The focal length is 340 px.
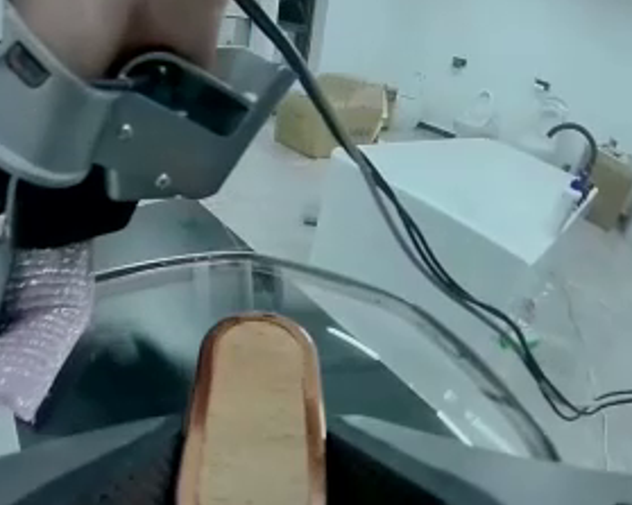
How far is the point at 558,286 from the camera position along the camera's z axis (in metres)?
1.710

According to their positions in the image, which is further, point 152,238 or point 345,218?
point 345,218

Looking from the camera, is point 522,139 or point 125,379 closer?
point 125,379

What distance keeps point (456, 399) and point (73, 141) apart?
212 mm

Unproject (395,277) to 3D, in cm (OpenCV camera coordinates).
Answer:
(25.8, 8.0, 111.4)

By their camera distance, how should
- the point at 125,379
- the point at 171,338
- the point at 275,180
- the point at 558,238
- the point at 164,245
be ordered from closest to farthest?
the point at 125,379
the point at 171,338
the point at 164,245
the point at 558,238
the point at 275,180

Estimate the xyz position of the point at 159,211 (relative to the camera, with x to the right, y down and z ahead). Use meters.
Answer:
(-0.141, -0.038, 0.287)

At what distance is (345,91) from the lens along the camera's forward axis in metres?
2.876

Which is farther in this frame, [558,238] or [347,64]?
[347,64]

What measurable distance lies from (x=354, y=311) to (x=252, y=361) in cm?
13.4

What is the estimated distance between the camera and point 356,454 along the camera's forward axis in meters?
0.075

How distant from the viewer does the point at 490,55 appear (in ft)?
12.522

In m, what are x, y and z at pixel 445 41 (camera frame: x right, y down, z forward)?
(1.802, -2.772, 4.122)

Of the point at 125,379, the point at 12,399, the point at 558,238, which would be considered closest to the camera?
the point at 12,399

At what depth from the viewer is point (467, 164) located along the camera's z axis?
1363 mm

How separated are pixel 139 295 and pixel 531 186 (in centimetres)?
150.8

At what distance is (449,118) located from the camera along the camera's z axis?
4.455m

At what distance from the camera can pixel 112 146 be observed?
0.092 m

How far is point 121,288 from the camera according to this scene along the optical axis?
0.633ft

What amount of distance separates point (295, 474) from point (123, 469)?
41 mm

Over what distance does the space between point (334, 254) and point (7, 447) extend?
123.0 cm

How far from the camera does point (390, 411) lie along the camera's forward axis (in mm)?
170

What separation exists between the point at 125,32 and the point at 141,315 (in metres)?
0.155
